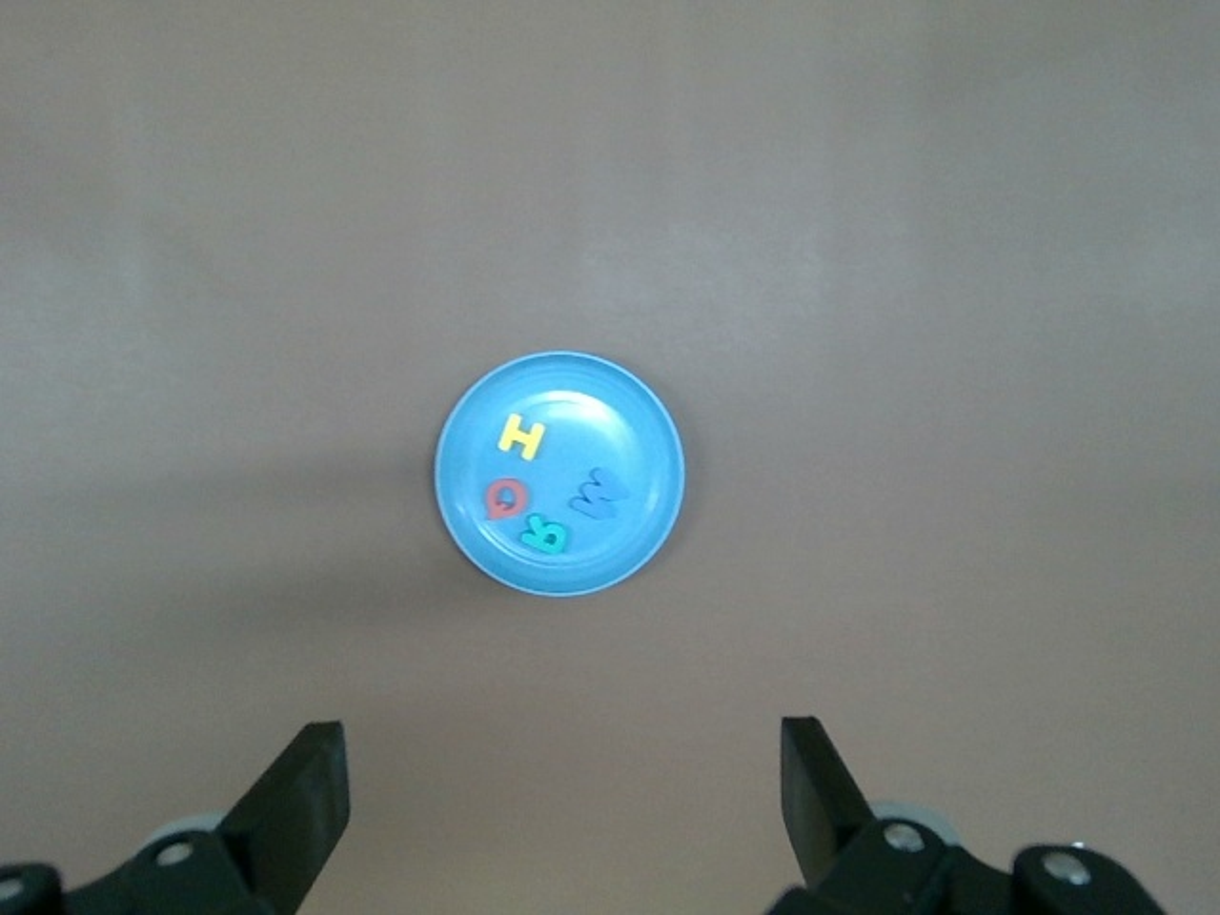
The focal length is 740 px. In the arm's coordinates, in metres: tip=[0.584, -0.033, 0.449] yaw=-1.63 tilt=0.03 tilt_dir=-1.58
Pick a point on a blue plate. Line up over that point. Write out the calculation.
Blue plate: pixel (561, 467)
Spot straight below the gripper: (578, 471)
Gap right in the picture ≈ -0.014 m
Gap up in the picture ≈ 0.003 m
Picture right, in the arm's axes = (cos(yaw), sin(yaw)) = (cos(-1.63), sin(-1.63)) = (-0.059, -0.998)
Picture up, in the arm's axes = (-sin(yaw), cos(yaw)) = (0.998, -0.059)
Move = gap right * picture right + gap up * picture up = -0.014 * (-0.059, -0.998) + 0.003 * (0.998, -0.059) = (0.004, 0.014) m
New position = tip + move = (0.584, -0.033) + (0.004, 0.014) = (0.588, -0.019) m
Length of the move = sqrt(0.004^2 + 0.014^2) = 0.015 m
Lined up before moving (within 0.02 m)? 0.015 < 0.02, so yes
